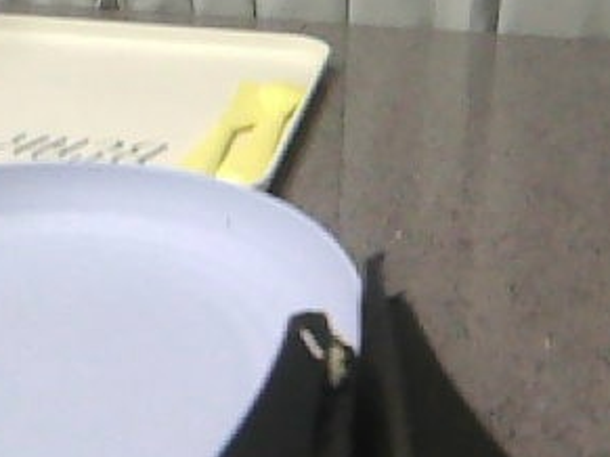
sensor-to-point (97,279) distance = 39.5 cm.
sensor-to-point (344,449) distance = 8.9 cm.
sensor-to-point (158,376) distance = 34.1 cm.
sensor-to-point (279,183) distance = 49.0 cm.
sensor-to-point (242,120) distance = 54.5 cm.
